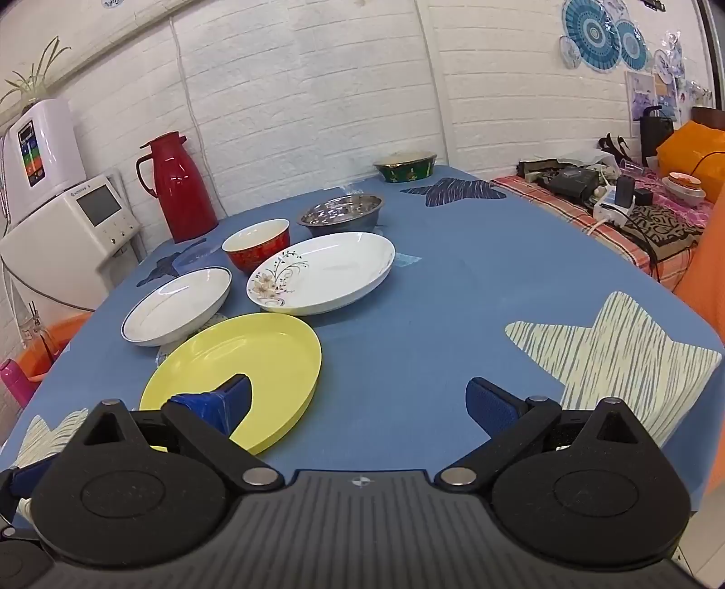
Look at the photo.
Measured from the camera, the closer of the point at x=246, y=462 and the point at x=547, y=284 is the point at x=246, y=462.
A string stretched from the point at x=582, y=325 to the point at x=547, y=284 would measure 2.8 inches.
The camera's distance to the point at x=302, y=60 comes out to 28.5 inches.
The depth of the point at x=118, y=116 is 27.0 inches.
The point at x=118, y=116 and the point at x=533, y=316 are 43.3 inches apart.
